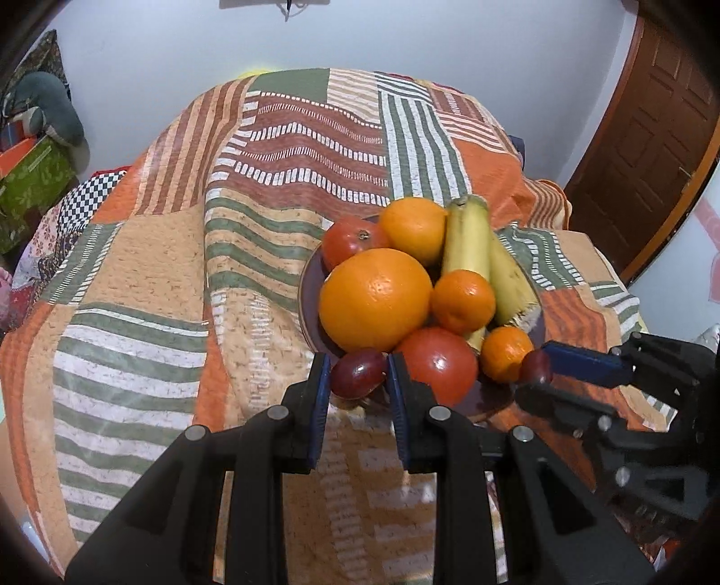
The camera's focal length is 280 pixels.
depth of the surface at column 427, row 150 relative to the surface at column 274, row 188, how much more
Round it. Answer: 9 centimeters
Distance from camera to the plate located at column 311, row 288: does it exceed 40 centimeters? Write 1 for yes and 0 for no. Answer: 0
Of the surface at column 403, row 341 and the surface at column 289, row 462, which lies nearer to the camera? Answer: The surface at column 289, row 462
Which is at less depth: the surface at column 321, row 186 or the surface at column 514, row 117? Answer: The surface at column 321, row 186
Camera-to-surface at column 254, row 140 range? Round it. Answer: 26 centimeters
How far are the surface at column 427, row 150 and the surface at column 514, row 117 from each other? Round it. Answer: 140 centimeters
